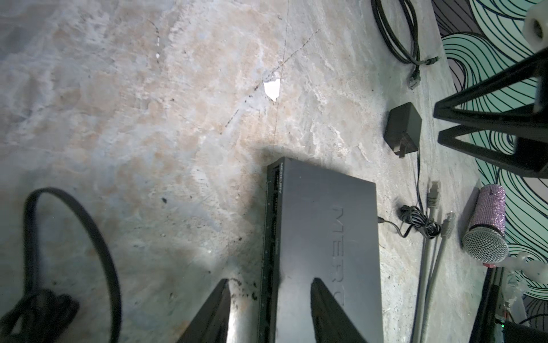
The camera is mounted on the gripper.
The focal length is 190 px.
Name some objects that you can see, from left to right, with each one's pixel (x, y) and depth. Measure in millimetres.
black network switch: [321, 223]; 125 mm
black power cable: [394, 46]; 294 mm
black power adapter: [402, 133]; 224 mm
black power cable: [415, 216]; 233 mm
pink glitter microphone: [484, 240]; 305 mm

